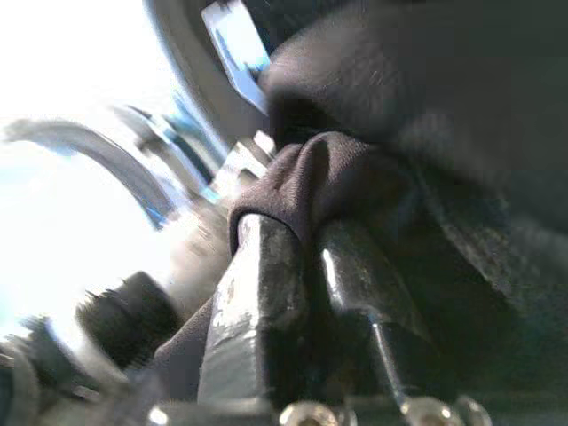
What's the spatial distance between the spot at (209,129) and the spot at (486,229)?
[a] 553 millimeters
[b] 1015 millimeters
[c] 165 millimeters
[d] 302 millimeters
[d]
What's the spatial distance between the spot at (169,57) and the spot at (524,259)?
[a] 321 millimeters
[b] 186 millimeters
[a]
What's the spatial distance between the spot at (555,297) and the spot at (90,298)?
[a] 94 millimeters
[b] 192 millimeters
[b]
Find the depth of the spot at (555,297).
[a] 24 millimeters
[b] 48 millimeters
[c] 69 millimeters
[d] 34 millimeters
[c]
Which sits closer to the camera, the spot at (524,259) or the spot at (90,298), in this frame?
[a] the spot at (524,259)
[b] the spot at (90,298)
[a]
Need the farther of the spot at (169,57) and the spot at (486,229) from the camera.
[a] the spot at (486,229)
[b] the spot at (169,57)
[b]
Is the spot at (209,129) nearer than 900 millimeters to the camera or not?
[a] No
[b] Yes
[b]
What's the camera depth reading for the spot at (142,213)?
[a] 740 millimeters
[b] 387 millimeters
[b]
